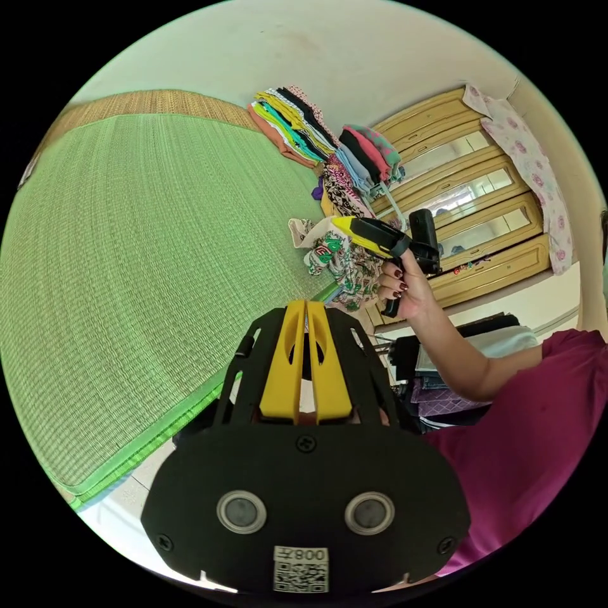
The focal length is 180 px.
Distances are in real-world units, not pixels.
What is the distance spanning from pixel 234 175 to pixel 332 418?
0.618m

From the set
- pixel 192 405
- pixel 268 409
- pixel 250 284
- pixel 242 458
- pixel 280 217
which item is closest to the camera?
pixel 242 458

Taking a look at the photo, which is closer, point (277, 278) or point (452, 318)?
point (277, 278)

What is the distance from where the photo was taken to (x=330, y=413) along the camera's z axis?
6.2 centimetres

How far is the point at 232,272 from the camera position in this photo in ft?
1.155

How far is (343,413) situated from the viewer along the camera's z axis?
62mm

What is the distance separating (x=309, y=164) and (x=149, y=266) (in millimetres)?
1041

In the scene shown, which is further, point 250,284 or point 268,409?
point 250,284

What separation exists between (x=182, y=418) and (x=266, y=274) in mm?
342

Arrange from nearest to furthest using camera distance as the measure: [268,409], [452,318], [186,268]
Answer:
[268,409]
[186,268]
[452,318]

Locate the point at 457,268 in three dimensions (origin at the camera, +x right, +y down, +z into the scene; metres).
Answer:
(1.640, -0.454, 1.487)

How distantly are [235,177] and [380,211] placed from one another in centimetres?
177.8

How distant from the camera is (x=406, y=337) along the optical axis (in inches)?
50.03

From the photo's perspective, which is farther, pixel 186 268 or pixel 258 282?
pixel 258 282

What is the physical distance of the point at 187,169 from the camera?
306mm

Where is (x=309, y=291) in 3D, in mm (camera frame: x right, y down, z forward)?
(7, -57, 514)

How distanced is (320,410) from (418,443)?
39 millimetres

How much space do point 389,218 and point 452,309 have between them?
4.227ft

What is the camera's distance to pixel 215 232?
34.3 centimetres

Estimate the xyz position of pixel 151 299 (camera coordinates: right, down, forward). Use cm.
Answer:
(-25.2, -1.9, 22.2)

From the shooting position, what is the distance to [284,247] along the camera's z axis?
0.492 metres

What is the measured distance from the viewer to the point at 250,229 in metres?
0.420

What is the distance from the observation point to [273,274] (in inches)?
16.96
